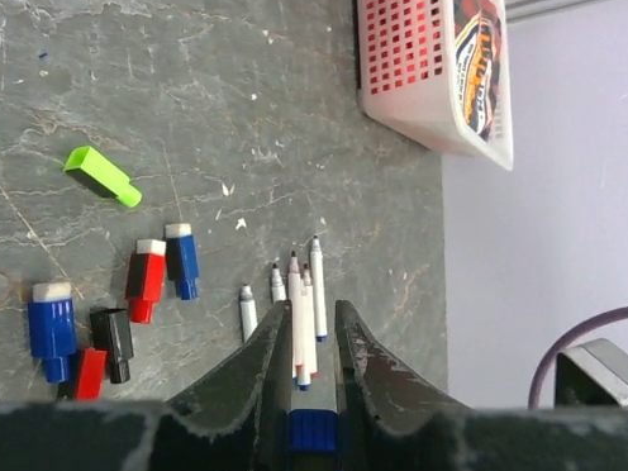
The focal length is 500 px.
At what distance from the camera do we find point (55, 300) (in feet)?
0.64

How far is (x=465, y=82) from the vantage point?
0.53 m

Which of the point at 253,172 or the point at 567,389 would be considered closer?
the point at 567,389

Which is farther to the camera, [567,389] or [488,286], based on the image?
[488,286]

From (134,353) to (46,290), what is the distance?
62 millimetres

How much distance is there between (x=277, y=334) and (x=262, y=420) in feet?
0.14

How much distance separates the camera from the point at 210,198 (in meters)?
0.30

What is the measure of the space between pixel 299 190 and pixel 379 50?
181 millimetres

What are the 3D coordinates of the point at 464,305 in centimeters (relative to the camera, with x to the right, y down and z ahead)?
(23.7, 11.1, 77.4)

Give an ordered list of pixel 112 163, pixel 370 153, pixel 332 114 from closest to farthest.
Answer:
pixel 112 163, pixel 332 114, pixel 370 153

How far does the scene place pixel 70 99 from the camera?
220 mm

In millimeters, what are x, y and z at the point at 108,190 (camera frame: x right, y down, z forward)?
(-92, -20, 223)

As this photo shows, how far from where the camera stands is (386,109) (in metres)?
0.48

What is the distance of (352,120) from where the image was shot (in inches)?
19.05

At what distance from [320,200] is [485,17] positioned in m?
0.33

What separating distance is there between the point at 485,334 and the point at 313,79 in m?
0.52

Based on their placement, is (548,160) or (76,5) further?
(548,160)

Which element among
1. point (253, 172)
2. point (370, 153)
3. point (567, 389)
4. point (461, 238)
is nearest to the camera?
point (567, 389)

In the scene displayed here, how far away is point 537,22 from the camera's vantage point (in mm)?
740

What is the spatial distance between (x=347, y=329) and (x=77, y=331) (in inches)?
6.01

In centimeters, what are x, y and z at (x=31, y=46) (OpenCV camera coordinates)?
(-11.7, -7.8, 20.6)

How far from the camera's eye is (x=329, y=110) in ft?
1.45

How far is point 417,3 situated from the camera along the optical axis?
17.46 inches
